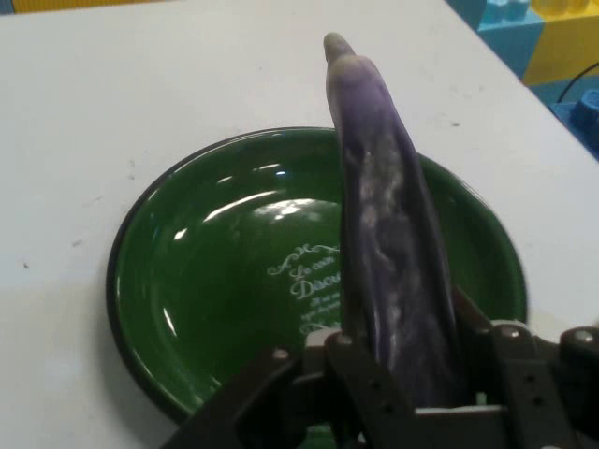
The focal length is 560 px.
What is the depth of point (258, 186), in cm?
37.2
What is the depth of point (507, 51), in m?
1.114
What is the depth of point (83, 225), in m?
0.348
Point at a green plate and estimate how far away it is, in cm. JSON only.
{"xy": [223, 267], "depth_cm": 33.4}
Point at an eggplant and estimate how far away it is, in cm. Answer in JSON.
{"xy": [398, 311], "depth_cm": 16.4}
